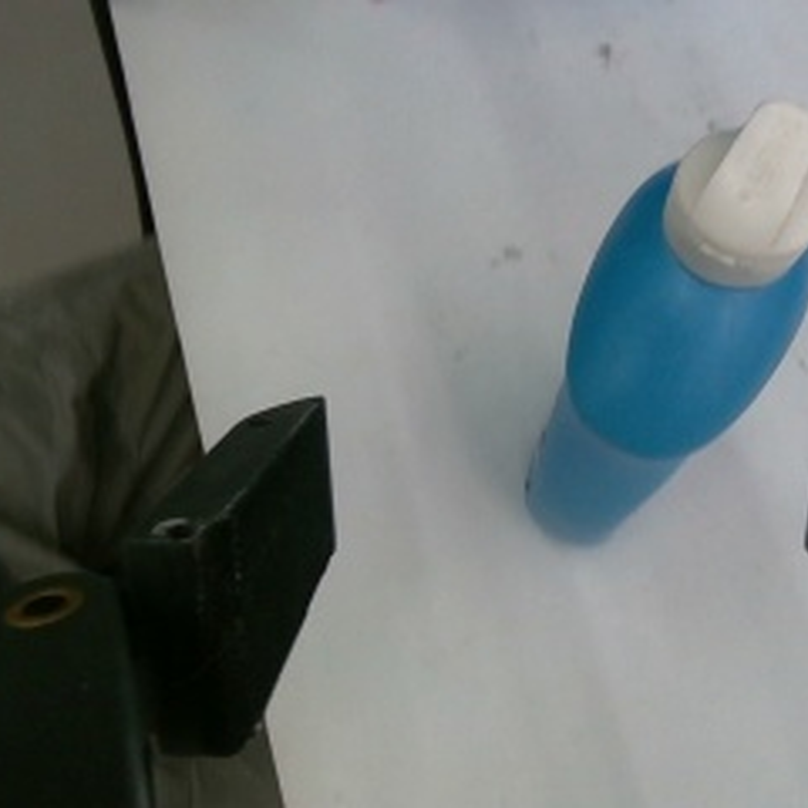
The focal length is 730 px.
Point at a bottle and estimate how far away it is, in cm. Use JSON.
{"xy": [695, 294], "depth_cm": 16.2}
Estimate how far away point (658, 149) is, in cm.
38.7
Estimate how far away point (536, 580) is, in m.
0.306
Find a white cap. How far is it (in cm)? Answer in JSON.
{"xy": [745, 210], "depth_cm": 14.6}
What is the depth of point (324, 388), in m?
0.333
